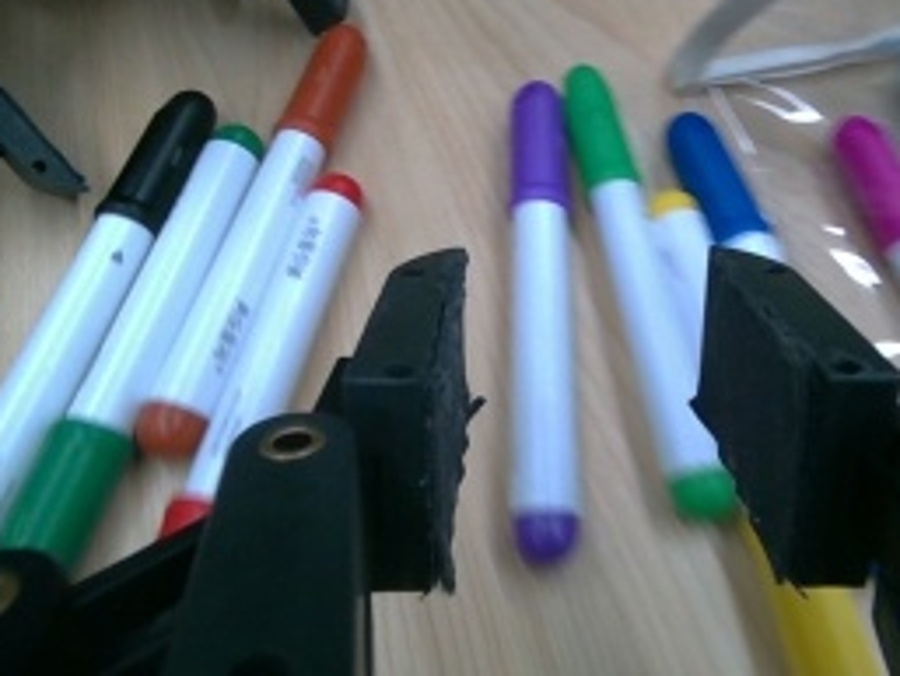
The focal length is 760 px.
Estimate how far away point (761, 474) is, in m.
0.083
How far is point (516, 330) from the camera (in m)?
0.188
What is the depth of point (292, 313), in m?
0.180
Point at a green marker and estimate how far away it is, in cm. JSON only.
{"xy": [698, 481], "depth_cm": 16.9}
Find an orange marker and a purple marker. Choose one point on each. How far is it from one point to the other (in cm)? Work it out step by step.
Orange marker: at (180, 408), depth ≈ 16.5 cm
Purple marker: at (544, 443), depth ≈ 17.1 cm
Gap in the image plane ≈ 8.0 cm
Depth gap = 17.1 − 16.5 = 0.6 cm
Total distance = √(gap in the image plane² + depth gap²) = √(8.0² + 0.6²) = 8.0 cm
